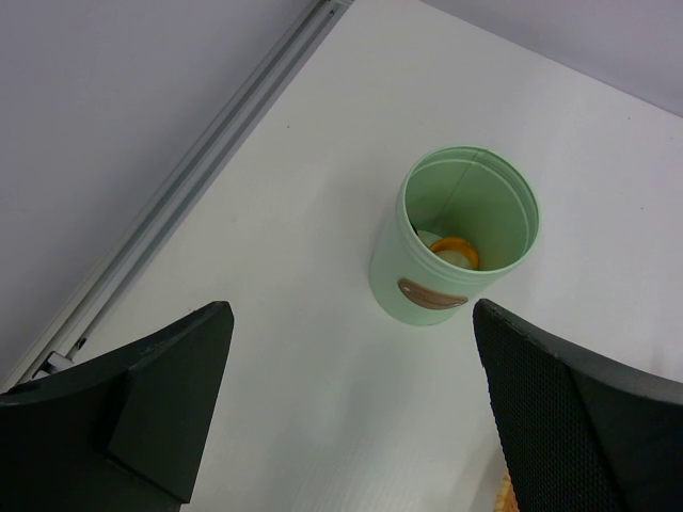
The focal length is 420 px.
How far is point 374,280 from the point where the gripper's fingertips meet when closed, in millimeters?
263

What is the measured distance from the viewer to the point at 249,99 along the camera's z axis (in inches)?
20.71

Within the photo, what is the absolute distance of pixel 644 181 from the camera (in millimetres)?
518

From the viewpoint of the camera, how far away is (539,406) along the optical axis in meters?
0.095

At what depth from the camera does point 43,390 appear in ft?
0.236

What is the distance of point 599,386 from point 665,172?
597 mm

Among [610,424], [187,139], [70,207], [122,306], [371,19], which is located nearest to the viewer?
[610,424]

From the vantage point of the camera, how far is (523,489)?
0.347 feet

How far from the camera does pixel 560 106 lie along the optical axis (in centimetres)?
55.5

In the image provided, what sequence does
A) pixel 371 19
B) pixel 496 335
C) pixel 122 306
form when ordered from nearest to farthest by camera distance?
pixel 496 335 < pixel 122 306 < pixel 371 19

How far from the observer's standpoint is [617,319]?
442mm

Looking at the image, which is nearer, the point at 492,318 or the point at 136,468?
the point at 136,468

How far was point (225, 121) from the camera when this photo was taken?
1.701 ft

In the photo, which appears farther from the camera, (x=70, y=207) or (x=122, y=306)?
(x=122, y=306)

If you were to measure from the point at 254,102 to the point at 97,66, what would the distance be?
21.1cm

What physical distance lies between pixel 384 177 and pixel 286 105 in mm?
154

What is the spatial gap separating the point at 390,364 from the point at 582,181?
0.334m

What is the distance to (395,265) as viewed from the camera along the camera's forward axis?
339mm

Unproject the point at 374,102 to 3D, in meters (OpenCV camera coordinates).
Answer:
(0.034, -0.195, 0.526)

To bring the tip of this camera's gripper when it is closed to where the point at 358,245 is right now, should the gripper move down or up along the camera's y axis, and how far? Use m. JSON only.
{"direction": "up", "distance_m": 0.031}

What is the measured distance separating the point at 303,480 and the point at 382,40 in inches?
21.35

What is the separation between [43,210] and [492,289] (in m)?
0.429

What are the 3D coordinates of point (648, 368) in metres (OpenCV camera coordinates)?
(0.310, 0.115, 0.423)

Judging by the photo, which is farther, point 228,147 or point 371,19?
point 371,19

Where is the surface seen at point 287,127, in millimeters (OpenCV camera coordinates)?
(-71, -155, 498)

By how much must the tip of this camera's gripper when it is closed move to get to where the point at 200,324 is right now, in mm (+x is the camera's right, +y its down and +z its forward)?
(-44, 1, -28)

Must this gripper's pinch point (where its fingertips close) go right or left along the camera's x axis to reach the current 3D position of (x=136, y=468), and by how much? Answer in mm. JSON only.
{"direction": "left", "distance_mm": 45}
